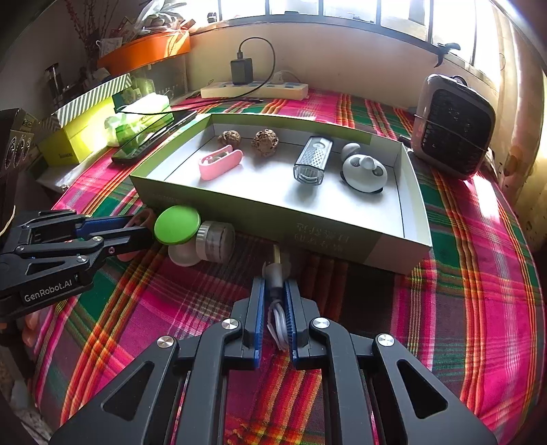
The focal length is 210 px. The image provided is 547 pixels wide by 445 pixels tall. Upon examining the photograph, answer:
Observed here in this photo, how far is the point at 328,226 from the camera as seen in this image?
0.119m

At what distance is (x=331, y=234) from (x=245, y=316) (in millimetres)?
69

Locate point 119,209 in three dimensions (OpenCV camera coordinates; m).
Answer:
(-0.164, -0.022, 0.182)

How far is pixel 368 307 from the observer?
118 mm

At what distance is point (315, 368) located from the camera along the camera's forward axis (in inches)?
2.61

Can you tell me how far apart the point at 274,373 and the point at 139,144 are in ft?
1.223

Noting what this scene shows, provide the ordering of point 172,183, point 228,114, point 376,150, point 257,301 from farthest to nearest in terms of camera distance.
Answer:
point 228,114
point 376,150
point 172,183
point 257,301

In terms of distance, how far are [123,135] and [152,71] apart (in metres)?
0.255

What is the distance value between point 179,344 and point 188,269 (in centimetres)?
7.6

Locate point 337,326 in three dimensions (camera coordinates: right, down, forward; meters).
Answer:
(0.027, 0.039, 0.076)

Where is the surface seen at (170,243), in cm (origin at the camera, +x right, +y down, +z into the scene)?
(-6.1, 0.8, 11.7)

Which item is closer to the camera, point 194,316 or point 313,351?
point 313,351

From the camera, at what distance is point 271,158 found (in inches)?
8.59

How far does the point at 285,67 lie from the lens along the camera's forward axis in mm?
427

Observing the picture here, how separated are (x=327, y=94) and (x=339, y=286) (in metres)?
0.470

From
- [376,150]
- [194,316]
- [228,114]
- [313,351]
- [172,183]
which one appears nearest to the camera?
[313,351]

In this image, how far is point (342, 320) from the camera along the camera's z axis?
0.114m

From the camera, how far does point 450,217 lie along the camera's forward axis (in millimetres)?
165

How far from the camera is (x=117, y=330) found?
105 millimetres

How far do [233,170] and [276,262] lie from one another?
0.403 ft

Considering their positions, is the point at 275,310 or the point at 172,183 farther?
the point at 172,183

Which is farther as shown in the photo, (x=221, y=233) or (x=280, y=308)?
(x=221, y=233)

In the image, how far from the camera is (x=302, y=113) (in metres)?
0.308
